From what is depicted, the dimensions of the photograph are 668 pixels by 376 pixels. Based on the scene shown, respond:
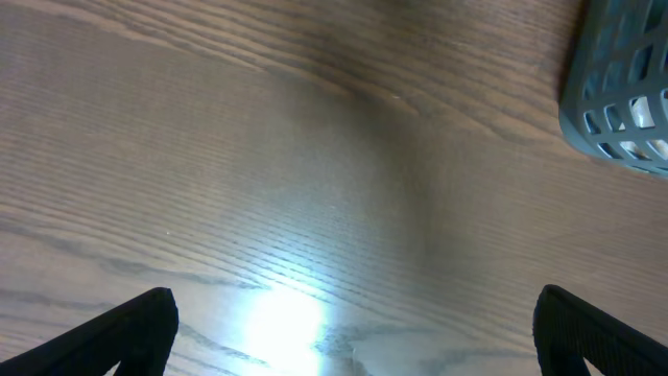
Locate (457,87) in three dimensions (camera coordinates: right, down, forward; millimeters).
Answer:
(107, -89, 297)

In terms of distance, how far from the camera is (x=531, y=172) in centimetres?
30.1

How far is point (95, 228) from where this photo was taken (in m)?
0.30

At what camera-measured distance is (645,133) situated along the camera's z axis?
204 mm

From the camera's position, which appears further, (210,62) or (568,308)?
(210,62)

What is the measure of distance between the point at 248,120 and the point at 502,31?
23.6cm

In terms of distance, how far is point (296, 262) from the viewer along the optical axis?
301 mm

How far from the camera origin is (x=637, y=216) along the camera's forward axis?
30.4cm

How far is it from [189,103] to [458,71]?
23.7 cm

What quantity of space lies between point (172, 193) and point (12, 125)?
0.15 metres

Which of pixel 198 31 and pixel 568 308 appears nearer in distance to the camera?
pixel 568 308

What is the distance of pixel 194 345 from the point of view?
302 millimetres

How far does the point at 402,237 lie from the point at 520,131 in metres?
0.14

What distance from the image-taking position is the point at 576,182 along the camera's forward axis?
302 mm

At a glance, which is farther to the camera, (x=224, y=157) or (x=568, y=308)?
(x=224, y=157)

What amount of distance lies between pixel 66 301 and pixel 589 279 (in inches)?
18.56

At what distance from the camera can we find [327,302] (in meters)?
0.30

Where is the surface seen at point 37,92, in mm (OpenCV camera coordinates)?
(-259, -83, 291)

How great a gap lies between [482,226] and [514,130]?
90mm

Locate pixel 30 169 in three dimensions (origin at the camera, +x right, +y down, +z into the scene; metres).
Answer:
(-0.267, -0.016, 0.293)

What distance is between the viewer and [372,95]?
0.972 ft
